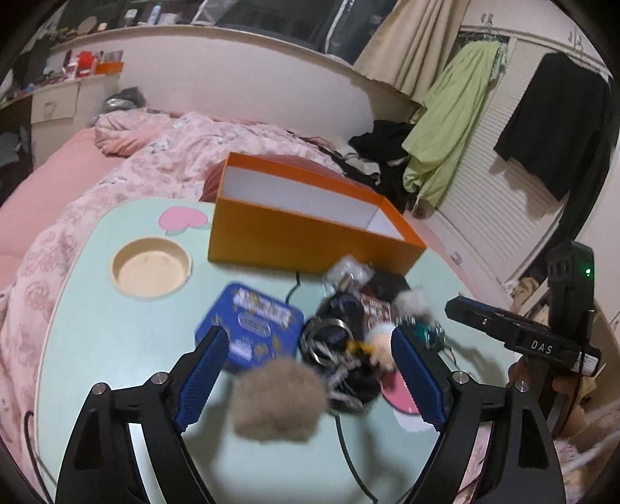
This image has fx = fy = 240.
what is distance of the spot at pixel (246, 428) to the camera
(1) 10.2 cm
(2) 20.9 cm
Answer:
1
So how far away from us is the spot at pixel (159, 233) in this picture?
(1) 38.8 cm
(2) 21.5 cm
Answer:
2
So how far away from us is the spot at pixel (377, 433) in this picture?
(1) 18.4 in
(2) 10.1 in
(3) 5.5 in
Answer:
3
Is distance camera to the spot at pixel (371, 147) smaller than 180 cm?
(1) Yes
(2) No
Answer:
1
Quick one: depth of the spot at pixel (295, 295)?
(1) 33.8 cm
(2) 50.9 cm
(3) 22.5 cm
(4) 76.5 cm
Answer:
3
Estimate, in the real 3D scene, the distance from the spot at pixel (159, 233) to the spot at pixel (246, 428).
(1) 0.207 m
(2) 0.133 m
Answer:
1
